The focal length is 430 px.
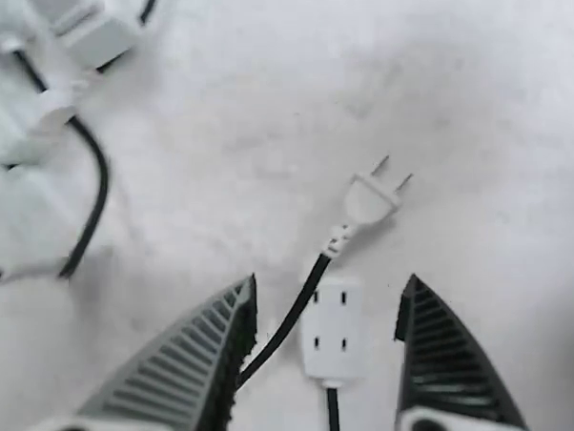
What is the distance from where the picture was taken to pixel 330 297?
8.15 inches

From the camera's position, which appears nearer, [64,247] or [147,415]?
[147,415]

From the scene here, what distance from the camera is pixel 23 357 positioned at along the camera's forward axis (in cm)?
23.4

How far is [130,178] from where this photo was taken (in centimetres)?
21.0

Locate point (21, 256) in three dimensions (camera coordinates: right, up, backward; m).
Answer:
(-0.139, -0.021, -0.225)

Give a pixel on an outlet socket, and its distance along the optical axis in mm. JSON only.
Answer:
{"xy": [333, 326], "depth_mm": 209}

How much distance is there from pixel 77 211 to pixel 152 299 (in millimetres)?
58

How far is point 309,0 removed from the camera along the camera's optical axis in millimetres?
186

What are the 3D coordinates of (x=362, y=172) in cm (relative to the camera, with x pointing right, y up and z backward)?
(3.4, 2.0, -19.6)

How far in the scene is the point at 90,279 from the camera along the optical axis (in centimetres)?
22.2

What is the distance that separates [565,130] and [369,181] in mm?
83

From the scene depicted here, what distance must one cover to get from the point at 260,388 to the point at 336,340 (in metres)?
0.047

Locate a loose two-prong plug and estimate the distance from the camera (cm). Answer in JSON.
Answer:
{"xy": [372, 196], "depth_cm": 19.7}

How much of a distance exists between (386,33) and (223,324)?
0.143 metres

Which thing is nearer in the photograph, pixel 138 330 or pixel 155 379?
pixel 155 379

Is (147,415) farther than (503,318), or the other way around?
(503,318)

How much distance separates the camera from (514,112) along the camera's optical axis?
7.22 inches

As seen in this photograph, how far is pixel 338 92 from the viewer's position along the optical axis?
0.626 ft

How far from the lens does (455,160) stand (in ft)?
0.622
